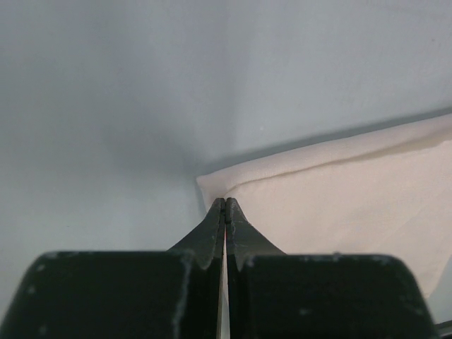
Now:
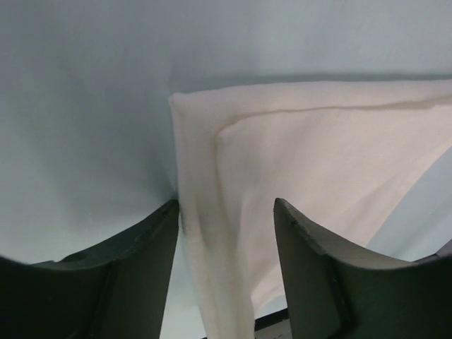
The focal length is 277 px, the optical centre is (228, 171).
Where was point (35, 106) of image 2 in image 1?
[120, 183]
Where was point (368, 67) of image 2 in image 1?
[370, 118]
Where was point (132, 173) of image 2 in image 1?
[183, 220]
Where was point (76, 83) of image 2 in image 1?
[142, 167]
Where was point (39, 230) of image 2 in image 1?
hidden
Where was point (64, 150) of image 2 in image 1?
[138, 208]
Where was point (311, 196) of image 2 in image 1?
[345, 231]
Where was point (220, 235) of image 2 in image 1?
hidden
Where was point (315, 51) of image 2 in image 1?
[312, 116]
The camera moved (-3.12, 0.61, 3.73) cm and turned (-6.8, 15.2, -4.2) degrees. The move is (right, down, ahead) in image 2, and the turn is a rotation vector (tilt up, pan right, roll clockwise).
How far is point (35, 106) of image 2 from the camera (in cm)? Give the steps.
In image 1: (120, 183)
Lens distortion: small
Corrected for the turn = (120, 183) rotated by (6.8, -15.2, 4.2) degrees = (23, 137)
Shift in y = 137 − 106 = 31 px
Pixels from centre = 137 − 171 = -34 px
Depth = (focal length × move down − pixels from centre × move ahead) / shift = (277 × 0.61 − (-34) × 3.73) / 31 = (168.97 − (-126.82)) / 31 = 295.79 / 31 = 9.5 cm
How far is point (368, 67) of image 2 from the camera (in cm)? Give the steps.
In image 1: (370, 118)
Lens distortion: small
Corrected for the turn = (370, 118) rotated by (6.8, -15.2, 4.2) degrees = (293, 97)
Shift in x = 293 − 368 = -75 px
Pixels from centre = 293 − 228 = 65 px
Depth = (focal length × move right − pixels from centre × move ahead) / shift = (277 × (-3.12) − 65 × 3.73) / (-75) = (-864.24 − 242.45) / (-75) = -1106.69 / (-75) = 14.8 cm
